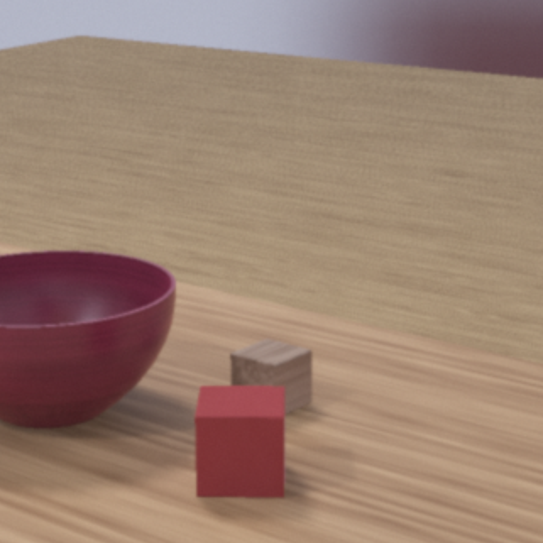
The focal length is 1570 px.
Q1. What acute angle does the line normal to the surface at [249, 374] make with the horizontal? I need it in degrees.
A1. 0

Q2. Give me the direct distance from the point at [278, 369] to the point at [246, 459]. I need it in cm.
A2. 9.6

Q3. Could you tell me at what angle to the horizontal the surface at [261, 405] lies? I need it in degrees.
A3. 0

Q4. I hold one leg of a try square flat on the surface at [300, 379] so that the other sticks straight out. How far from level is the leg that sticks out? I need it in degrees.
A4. 0

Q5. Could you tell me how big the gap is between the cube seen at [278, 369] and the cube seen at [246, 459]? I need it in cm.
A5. 5.5

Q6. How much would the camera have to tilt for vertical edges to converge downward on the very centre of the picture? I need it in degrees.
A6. 74

